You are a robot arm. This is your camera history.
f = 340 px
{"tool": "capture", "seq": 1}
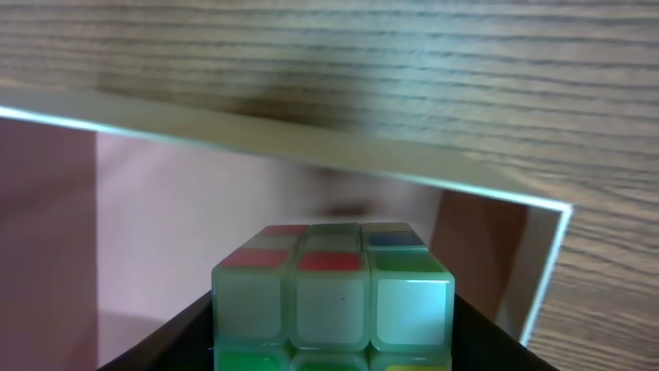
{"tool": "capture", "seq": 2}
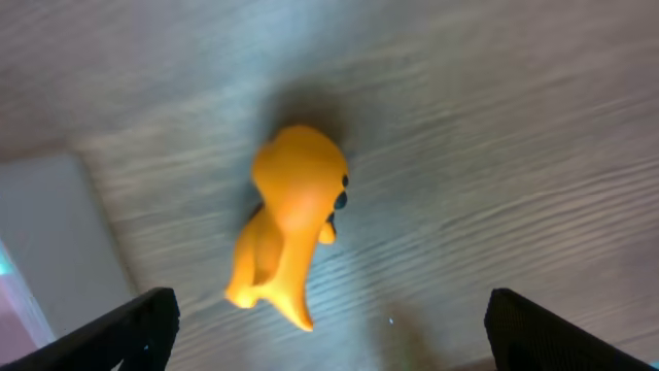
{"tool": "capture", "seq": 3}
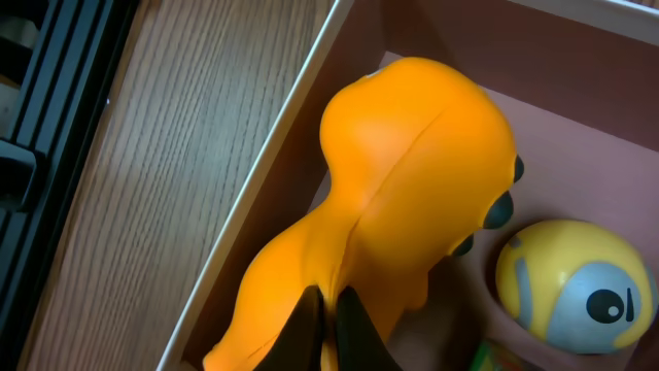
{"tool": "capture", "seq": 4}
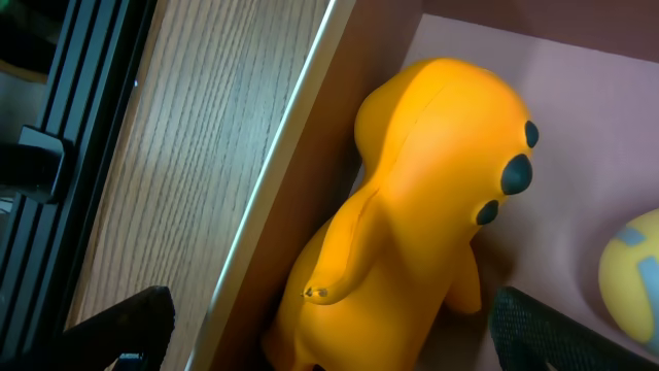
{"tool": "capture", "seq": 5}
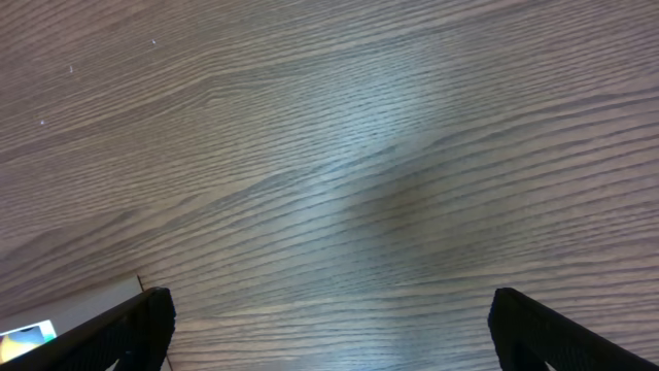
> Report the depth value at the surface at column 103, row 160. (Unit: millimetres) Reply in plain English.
The camera is separated from the surface at column 103, row 160 by 331 mm.
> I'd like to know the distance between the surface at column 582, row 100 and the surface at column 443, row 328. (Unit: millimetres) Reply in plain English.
Between the surface at column 582, row 100 and the surface at column 443, row 328, the distance is 216 mm.
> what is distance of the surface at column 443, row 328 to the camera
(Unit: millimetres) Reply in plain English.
Relative to the camera, the surface at column 443, row 328 sits at a depth of 290 mm.
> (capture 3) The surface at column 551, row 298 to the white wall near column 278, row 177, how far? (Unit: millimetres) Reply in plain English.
The estimated distance from the white wall near column 278, row 177 to the surface at column 551, row 298 is 123 mm.
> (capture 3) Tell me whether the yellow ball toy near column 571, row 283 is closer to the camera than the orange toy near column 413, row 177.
No.
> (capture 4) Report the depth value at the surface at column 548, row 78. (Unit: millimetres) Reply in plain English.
The surface at column 548, row 78 appears at a camera distance of 157 mm.
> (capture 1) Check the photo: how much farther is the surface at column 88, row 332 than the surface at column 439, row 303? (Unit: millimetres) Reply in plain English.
Subtracting the depth of the surface at column 439, row 303 from that of the surface at column 88, row 332 gives 128 mm.
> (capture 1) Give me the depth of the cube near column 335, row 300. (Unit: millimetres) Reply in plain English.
The cube near column 335, row 300 appears at a camera distance of 75 mm.
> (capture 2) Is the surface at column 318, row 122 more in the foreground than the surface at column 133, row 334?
No.
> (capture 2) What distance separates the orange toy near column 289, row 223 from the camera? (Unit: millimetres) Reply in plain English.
The photo places the orange toy near column 289, row 223 at a depth of 222 mm.
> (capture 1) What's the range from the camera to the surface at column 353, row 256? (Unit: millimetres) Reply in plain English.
The surface at column 353, row 256 lies at roughly 87 mm from the camera.
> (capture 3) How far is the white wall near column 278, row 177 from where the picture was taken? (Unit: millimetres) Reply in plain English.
The depth of the white wall near column 278, row 177 is 152 mm.
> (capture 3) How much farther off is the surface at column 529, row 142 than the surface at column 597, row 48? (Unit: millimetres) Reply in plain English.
Along the optical axis, the surface at column 529, row 142 is offset behind the surface at column 597, row 48 by 62 mm.
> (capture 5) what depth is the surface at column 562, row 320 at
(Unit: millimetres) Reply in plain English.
The surface at column 562, row 320 is at a depth of 71 mm.
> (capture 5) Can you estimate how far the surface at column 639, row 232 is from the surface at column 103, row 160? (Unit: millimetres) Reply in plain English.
The 3D distance between the surface at column 103, row 160 and the surface at column 639, row 232 comes to 477 mm.
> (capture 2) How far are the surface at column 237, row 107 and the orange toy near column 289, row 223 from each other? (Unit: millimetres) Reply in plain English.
Going straight from the surface at column 237, row 107 to the orange toy near column 289, row 223 covers 99 mm.
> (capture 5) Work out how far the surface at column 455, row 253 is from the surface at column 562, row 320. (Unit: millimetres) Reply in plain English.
The Euclidean distance from the surface at column 455, row 253 to the surface at column 562, row 320 measures 221 mm.
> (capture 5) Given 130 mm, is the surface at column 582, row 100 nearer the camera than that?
No.
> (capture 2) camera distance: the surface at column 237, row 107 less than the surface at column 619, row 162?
Yes.
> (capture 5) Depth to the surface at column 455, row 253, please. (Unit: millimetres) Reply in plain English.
The distance from the camera to the surface at column 455, row 253 is 282 mm.
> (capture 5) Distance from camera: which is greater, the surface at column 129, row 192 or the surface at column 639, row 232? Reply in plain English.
When the surface at column 129, row 192 and the surface at column 639, row 232 are compared by camera distance, the farther is the surface at column 129, row 192.
